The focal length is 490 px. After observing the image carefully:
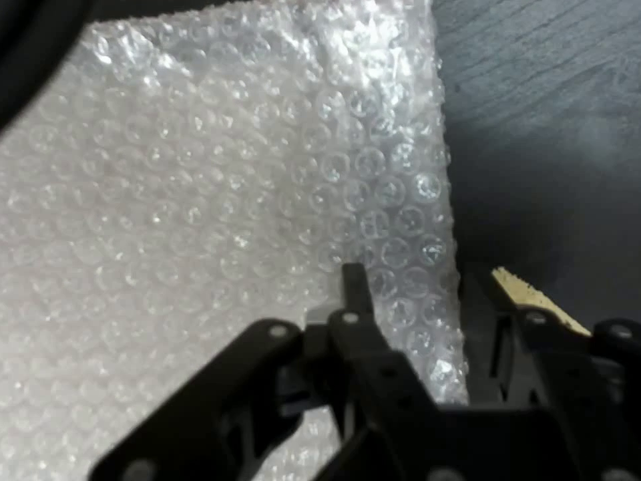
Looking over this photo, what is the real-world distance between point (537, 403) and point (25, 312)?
0.173m

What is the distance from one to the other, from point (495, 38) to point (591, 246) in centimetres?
7.8

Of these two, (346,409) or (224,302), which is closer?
(346,409)

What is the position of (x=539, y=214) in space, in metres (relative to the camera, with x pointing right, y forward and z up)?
(0.076, 0.170, 0.009)

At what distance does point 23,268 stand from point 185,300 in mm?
61

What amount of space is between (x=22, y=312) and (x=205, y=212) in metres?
0.079

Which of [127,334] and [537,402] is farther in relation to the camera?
[127,334]

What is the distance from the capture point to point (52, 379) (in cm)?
18.1

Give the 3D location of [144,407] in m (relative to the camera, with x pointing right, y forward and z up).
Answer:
(-0.065, 0.181, -0.062)

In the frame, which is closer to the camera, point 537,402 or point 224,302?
point 537,402

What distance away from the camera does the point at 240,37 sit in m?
0.164

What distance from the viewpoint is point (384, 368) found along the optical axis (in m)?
0.098

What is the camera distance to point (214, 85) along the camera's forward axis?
16.6cm

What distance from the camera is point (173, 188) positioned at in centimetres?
17.1

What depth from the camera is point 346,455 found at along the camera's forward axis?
0.085 meters

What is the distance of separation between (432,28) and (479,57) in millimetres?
19

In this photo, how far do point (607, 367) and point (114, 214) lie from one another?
0.157 m

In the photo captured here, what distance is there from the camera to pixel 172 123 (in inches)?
6.63

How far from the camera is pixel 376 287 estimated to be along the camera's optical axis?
170 mm

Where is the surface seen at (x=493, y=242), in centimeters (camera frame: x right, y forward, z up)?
(6.2, 17.4, -0.1)

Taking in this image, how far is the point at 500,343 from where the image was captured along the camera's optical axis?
0.425ft
